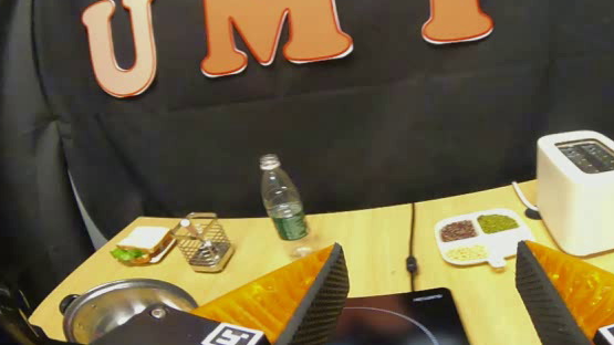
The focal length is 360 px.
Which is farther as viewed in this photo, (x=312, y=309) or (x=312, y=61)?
(x=312, y=61)

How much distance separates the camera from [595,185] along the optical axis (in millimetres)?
332

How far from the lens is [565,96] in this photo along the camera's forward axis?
2.108 feet

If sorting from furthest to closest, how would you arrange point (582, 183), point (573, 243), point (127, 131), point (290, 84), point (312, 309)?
point (127, 131) > point (290, 84) > point (573, 243) > point (582, 183) > point (312, 309)

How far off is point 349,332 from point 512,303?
0.220 metres

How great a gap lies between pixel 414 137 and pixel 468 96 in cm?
16.1

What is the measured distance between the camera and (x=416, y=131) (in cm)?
75.0

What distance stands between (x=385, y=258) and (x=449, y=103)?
403mm

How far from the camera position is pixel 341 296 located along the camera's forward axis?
150mm

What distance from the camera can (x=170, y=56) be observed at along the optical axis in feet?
2.602

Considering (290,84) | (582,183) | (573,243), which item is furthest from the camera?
(290,84)

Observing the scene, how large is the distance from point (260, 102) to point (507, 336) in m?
0.693

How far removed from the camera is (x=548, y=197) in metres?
0.473

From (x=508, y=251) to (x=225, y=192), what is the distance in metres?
0.676

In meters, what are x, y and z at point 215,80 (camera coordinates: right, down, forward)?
(-0.226, -0.227, 0.793)

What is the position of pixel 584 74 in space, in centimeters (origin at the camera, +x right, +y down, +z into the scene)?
(64.2, -23.9, 60.8)

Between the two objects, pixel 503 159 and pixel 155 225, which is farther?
pixel 155 225

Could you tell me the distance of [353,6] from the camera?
2.186 feet

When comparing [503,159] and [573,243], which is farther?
[503,159]

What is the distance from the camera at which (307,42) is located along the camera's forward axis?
2.347 feet

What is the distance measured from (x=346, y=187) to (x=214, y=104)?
15.08 inches

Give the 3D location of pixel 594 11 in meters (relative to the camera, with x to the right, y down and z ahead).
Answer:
(0.657, -0.410, 0.537)

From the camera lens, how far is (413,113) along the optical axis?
0.735 metres
